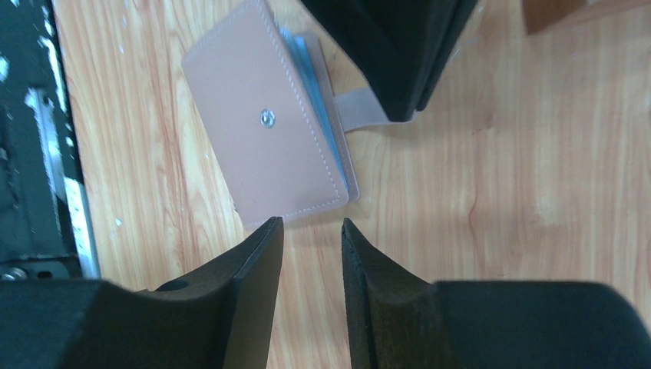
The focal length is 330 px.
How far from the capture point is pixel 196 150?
0.689ft

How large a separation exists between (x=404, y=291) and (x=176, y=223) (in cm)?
18.6

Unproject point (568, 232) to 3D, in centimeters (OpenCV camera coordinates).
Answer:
(15.2, 3.1, 20.3)

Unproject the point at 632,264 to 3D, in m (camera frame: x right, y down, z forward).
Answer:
(0.192, 0.050, 0.203)

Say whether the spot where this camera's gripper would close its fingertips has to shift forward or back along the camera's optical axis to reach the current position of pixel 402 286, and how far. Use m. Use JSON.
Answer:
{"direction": "back", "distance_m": 0.074}

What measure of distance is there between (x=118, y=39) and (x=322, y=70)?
12.9 centimetres

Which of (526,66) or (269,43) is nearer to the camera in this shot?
(269,43)

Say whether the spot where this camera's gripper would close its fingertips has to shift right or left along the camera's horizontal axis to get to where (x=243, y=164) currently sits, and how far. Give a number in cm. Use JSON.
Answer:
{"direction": "left", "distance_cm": 3.9}

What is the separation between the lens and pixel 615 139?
0.194 m

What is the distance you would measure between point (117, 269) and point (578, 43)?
321mm

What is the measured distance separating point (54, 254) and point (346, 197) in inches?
8.38

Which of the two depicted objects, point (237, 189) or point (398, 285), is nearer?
point (398, 285)

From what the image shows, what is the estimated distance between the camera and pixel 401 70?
13.0 centimetres

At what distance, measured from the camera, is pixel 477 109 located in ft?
0.644

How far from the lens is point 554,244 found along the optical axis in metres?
0.204

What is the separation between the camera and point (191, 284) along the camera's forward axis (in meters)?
0.076

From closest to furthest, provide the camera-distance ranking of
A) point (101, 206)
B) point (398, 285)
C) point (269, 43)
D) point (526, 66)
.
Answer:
1. point (398, 285)
2. point (269, 43)
3. point (526, 66)
4. point (101, 206)

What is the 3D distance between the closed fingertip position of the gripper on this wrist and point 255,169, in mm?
54

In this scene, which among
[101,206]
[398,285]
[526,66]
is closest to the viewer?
[398,285]

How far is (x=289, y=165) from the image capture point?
0.168 metres

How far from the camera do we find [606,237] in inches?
7.94

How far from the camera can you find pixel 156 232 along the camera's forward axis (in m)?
0.219

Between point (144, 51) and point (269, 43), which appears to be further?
point (144, 51)

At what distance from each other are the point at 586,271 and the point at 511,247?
0.161 ft

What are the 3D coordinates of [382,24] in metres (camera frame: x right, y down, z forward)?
(0.022, -0.058, 0.119)

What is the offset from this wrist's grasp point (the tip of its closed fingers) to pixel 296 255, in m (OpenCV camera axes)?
(-0.011, 0.028, 0.066)

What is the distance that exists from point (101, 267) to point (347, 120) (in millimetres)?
194
